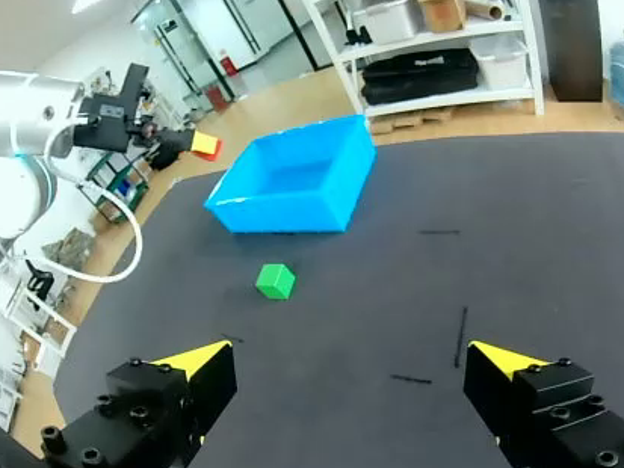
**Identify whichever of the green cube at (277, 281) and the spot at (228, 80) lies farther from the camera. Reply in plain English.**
Measured from the camera, the farther of the green cube at (277, 281) and the spot at (228, 80) is the spot at (228, 80).

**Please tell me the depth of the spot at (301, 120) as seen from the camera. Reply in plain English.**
The spot at (301, 120) appears at a camera distance of 256.9 centimeters.

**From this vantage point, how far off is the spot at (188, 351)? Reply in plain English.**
The camera sees the spot at (188, 351) at a depth of 39.7 centimeters.

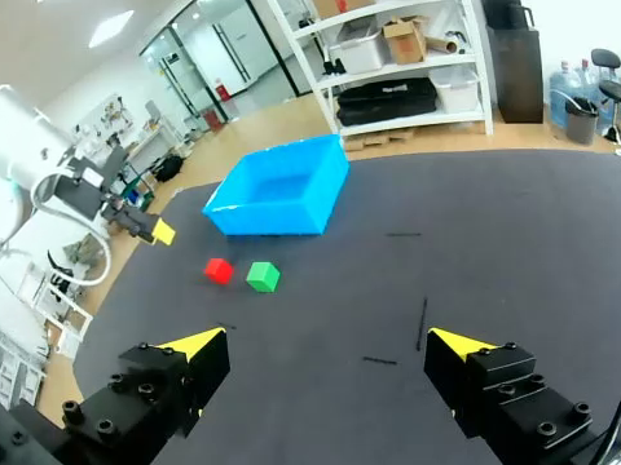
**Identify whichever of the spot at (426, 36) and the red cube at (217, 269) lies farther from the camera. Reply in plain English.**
Measured from the camera, the farther of the spot at (426, 36) and the red cube at (217, 269) is the spot at (426, 36).

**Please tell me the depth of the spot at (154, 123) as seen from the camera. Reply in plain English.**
The spot at (154, 123) appears at a camera distance of 376.2 centimeters.

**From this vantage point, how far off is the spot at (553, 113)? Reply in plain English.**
The camera sees the spot at (553, 113) at a depth of 117.1 centimeters.

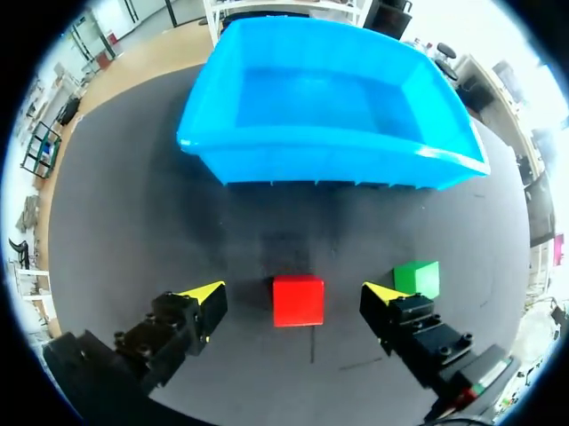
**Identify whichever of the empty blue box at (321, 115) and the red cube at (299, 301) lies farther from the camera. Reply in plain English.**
Measured from the camera, the farther of the empty blue box at (321, 115) and the red cube at (299, 301) is the empty blue box.

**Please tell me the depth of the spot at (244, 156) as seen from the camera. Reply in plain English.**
The spot at (244, 156) appears at a camera distance of 9.5 centimeters.

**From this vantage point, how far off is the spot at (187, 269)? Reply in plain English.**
The camera sees the spot at (187, 269) at a depth of 12.7 centimeters.

